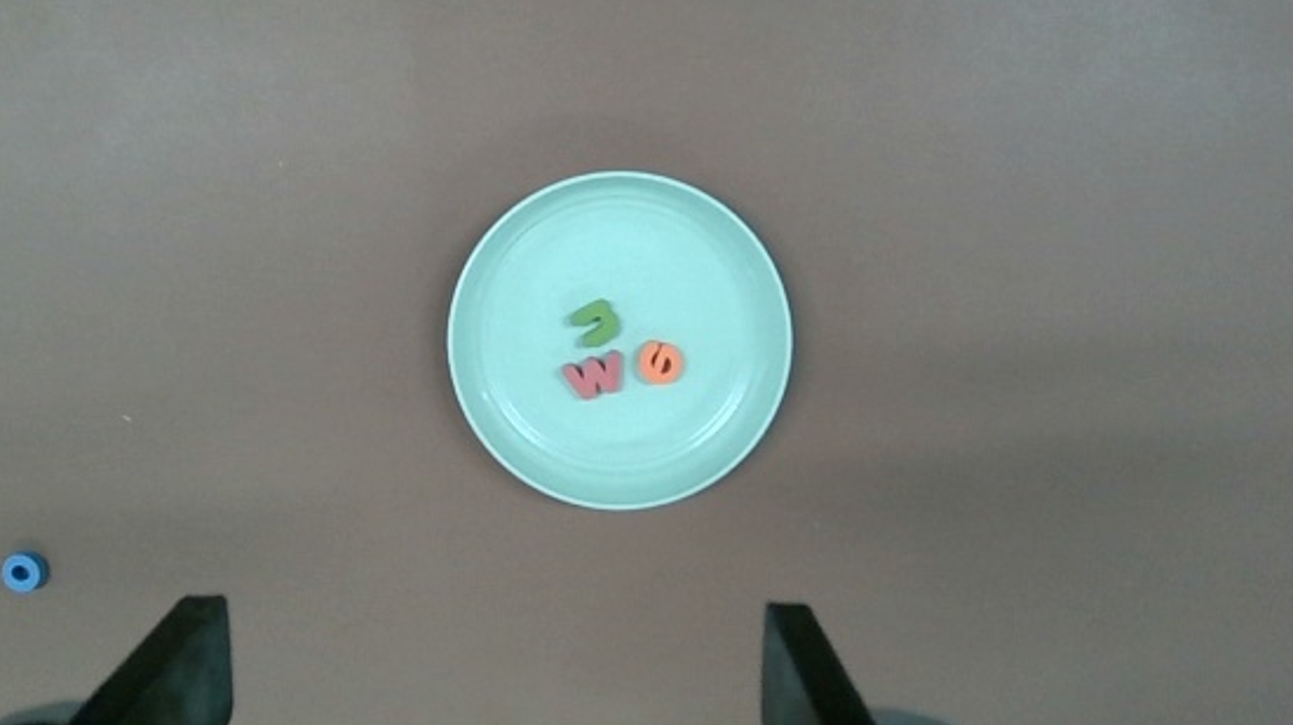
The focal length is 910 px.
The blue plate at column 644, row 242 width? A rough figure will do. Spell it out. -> Twenty centimetres
